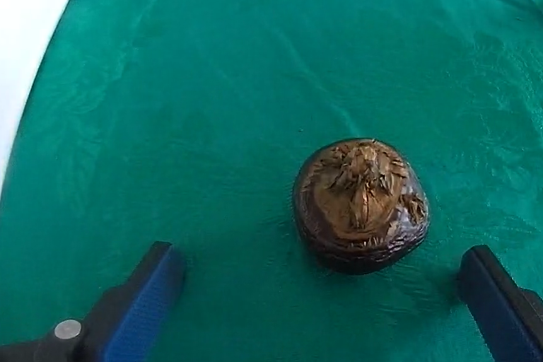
(1) If the arm reached for the image centre instead of the dark brown round fruit at pixel (360,206), which way would it be off from the dark brown round fruit at pixel (360,206), left or right?
Solution: left
(2) As a diptych made by cutting this image in two, which panel shows the dark brown round fruit at pixel (360,206), right or left?
Solution: right
